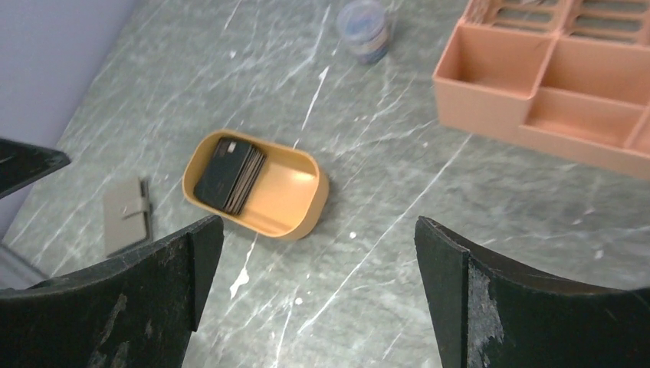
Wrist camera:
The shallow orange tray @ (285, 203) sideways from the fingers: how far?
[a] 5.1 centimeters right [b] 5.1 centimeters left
b
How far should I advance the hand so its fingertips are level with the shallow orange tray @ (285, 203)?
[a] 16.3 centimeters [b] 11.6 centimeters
a
